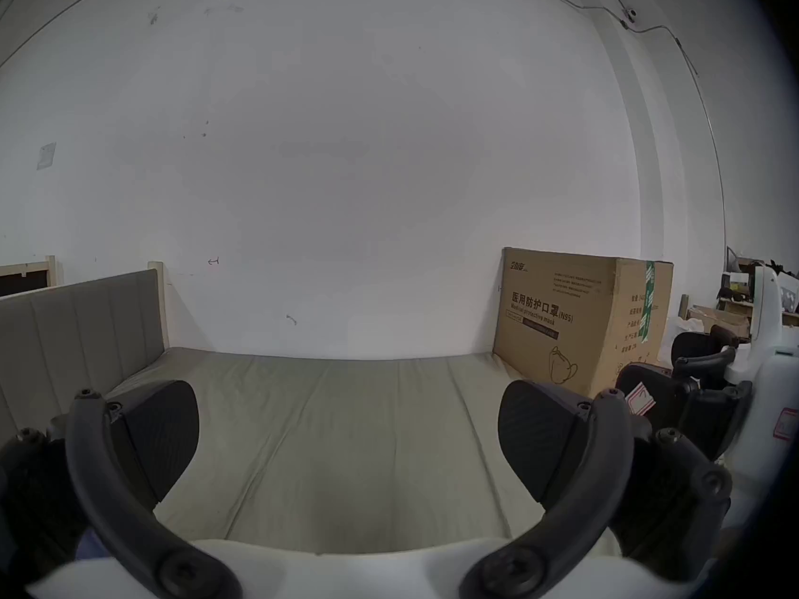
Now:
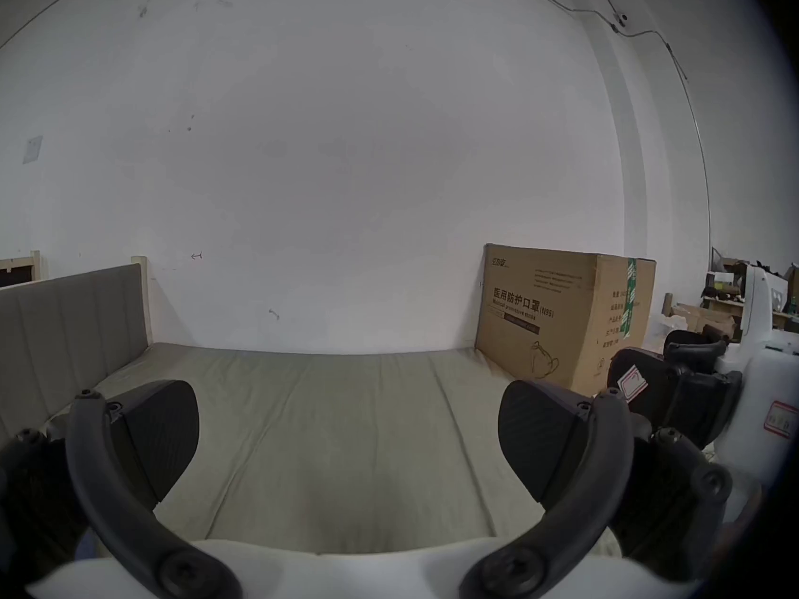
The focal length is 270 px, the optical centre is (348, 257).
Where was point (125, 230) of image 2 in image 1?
[142, 235]
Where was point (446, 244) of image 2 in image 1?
[464, 248]
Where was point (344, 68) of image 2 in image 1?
[359, 72]
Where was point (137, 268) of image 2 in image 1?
[154, 273]
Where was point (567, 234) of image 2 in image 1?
[584, 237]
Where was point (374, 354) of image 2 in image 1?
[392, 359]
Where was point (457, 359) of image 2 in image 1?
[475, 365]
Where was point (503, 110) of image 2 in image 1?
[519, 111]
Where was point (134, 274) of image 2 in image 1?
[150, 280]
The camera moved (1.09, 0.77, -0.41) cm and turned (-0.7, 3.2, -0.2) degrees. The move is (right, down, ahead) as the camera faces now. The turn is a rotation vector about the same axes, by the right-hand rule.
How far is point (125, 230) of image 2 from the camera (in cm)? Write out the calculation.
Same point in image 1: (142, 235)
Lens distortion: too large to triangulate
Depth ~ 95.1 cm
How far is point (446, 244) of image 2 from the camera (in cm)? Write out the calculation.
Same point in image 1: (464, 248)
Lens distortion: small
With the camera's turn undone = (464, 248) rotated by (0.7, -3.2, 0.2) degrees = (447, 245)
Disparity in x = 447 - 446 = 1 px, too small to triangulate
Depth ~ 111.8 cm
